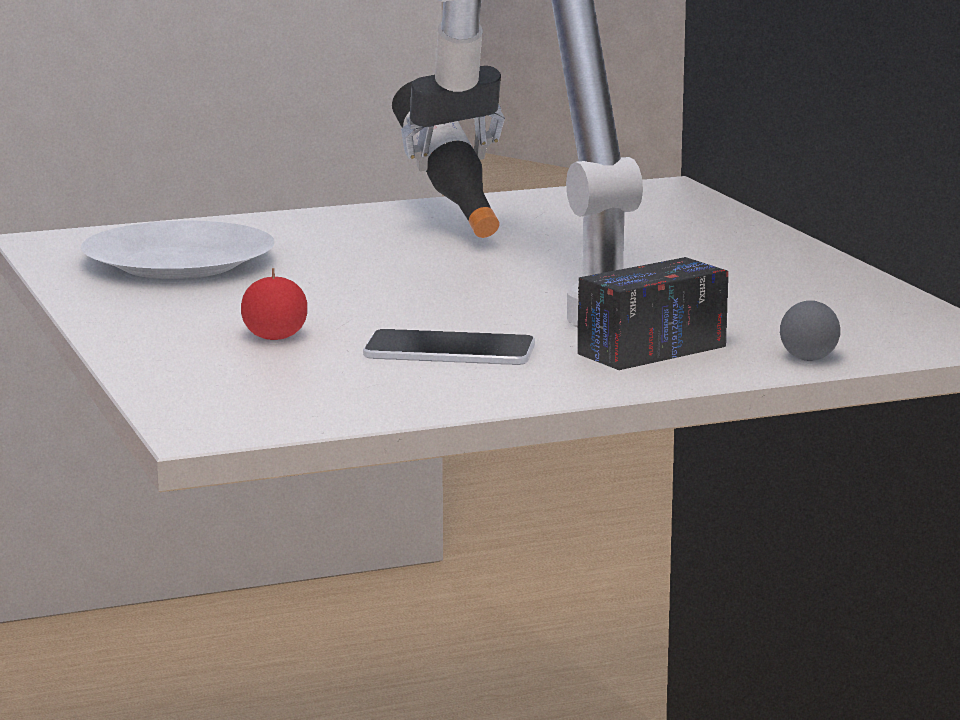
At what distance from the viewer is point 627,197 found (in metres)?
2.33

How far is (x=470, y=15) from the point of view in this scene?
2.55m

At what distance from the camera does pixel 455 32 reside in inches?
100.92

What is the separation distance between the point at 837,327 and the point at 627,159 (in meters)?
0.27

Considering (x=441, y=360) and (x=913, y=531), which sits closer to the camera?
(x=441, y=360)

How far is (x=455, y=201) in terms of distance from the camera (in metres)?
2.68

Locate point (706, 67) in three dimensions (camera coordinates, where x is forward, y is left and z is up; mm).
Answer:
(2928, -276, 357)

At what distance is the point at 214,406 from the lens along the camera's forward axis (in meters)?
2.13

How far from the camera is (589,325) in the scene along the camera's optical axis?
7.414 feet

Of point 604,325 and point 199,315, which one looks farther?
point 199,315

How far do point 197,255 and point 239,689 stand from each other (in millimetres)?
992

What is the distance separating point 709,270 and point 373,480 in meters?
1.58

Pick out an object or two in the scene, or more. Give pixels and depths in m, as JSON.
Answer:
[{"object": "ball", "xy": [810, 330], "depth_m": 2.233}, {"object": "plate", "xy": [177, 248], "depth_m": 2.649}]

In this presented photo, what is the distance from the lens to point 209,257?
261.2 cm

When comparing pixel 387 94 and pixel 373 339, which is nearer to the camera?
pixel 373 339

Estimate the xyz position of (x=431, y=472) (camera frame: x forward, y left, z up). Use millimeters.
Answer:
(3830, 77, -179)

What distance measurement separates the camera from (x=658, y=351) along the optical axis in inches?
88.89

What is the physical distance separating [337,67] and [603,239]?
1.33 metres
